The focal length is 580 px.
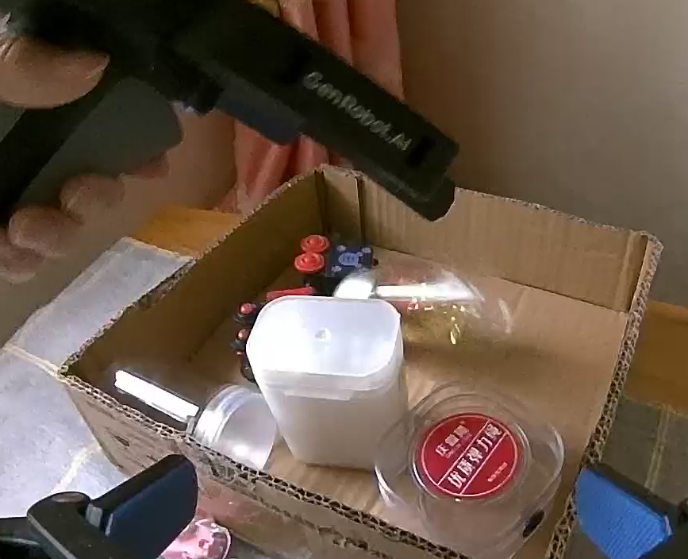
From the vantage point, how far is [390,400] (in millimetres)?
250

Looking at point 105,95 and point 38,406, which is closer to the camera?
point 105,95

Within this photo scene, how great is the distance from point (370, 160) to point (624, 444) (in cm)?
24.2

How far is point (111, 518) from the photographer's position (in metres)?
0.09

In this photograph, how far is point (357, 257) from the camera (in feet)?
1.28

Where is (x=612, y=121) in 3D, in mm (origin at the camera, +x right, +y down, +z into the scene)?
(386, -237, 782)

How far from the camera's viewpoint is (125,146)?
0.17 metres

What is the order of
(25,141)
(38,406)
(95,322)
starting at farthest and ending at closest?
(95,322)
(38,406)
(25,141)

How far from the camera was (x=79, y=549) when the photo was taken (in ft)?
0.23

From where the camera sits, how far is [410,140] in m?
0.15

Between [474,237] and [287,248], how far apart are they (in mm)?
134

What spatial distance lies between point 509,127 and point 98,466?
787mm

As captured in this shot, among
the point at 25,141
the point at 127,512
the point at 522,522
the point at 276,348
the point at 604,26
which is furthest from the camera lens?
the point at 604,26

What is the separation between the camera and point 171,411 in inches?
11.33

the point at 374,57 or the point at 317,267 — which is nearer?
the point at 317,267

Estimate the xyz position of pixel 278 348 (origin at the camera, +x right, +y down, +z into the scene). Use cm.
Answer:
(-2.8, 2.9, 25.4)

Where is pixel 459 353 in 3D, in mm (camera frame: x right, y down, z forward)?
(71, 45, 355)

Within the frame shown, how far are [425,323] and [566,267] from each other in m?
0.10

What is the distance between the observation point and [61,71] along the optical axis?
12.4cm

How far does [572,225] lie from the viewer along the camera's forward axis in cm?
35.8

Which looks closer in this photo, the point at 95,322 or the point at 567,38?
the point at 95,322

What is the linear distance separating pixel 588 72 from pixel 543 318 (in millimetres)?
552

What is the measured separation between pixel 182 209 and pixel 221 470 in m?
0.37
